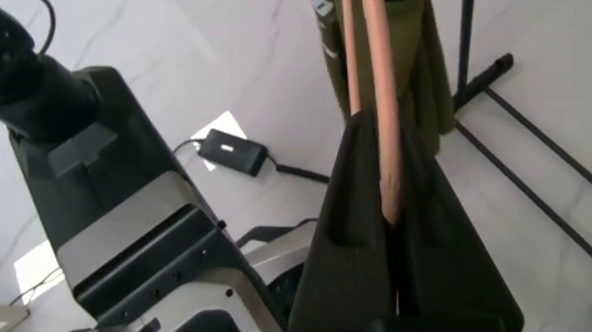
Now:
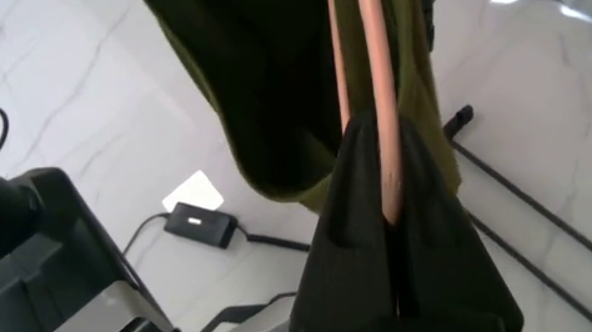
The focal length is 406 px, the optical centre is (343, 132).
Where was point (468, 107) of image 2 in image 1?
[509, 56]
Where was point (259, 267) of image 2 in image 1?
[287, 196]
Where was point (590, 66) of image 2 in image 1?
out of view
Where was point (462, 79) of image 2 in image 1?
[504, 27]
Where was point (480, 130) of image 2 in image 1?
[518, 80]
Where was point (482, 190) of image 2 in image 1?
[514, 139]
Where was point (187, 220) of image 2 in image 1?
[220, 146]
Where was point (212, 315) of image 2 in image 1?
[244, 231]
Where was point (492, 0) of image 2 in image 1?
out of view
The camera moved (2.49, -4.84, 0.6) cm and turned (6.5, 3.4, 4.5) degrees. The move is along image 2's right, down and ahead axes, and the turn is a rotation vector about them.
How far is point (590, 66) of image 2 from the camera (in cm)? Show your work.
Match in image 1: out of view, so can't triangulate
Depth ~ 125.8 cm
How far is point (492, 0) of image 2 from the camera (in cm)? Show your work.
Match in image 1: out of view, so can't triangulate
Depth ~ 147.2 cm
